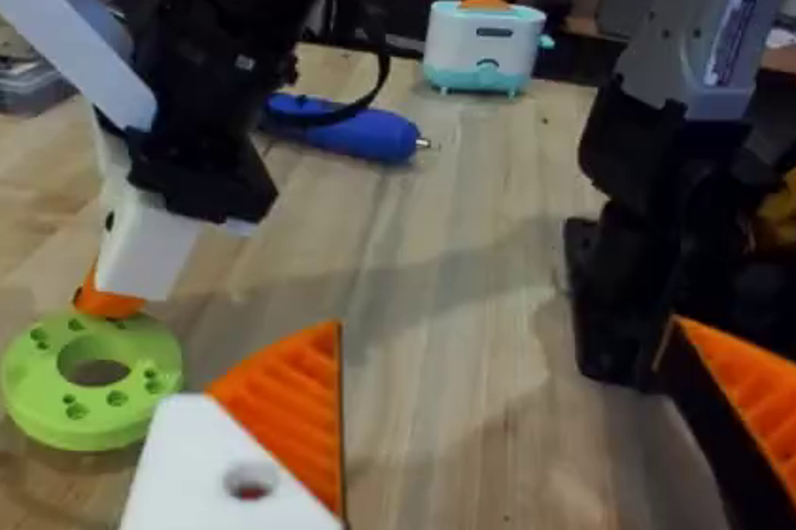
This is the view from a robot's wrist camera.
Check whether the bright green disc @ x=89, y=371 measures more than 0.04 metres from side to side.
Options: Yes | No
Yes
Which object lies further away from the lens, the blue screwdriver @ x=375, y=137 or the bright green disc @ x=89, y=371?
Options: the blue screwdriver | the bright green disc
the blue screwdriver
